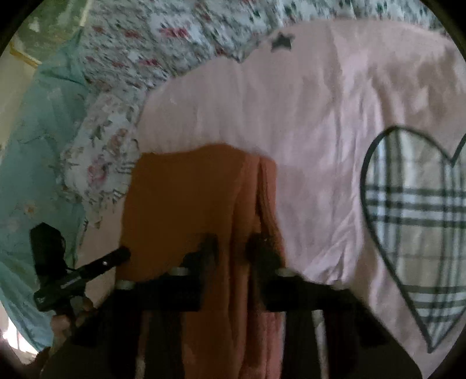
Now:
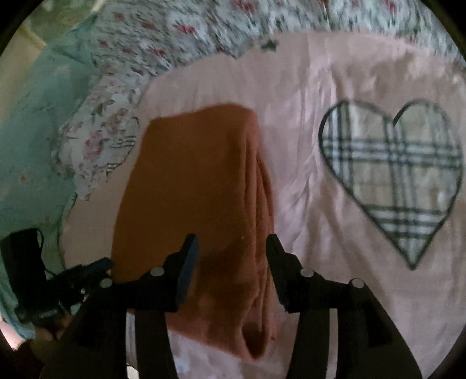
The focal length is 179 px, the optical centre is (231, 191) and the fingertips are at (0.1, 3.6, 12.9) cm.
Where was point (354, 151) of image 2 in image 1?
[405, 208]
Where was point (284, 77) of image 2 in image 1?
[309, 89]
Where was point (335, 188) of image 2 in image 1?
[375, 264]
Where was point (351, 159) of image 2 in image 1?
[399, 220]
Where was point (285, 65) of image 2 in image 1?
[307, 70]
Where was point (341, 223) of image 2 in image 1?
[375, 311]
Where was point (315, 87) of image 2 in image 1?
[354, 104]
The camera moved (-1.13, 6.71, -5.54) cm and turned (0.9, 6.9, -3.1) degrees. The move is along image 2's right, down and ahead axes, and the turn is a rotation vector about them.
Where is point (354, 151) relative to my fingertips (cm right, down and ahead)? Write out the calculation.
Same point in image 1: (405, 208)
Lens distortion: too large to triangulate
Estimated depth ≈ 16.2 cm
Right of the camera ≈ 13.8 cm
Down from the camera ≈ -4.5 cm
From the fingertips = (right, down, depth) - fingertips = (13.8, -4.5, 16.2) - (0.1, 3.6, 12.9) = (13.7, -8.1, 3.3) cm
Between the fingers? no
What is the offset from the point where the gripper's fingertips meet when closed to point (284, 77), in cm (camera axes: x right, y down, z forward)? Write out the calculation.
Same point in image 1: (309, 89)
Lens distortion: too large to triangulate
Estimated depth ≈ 21.5 cm
Right of the camera ≈ 7.8 cm
Down from the camera ≈ -16.5 cm
From the fingertips = (right, down, depth) - fingertips = (7.8, -16.5, 21.5) - (0.1, 3.6, 12.9) = (7.7, -20.1, 8.6) cm
Between the fingers? no
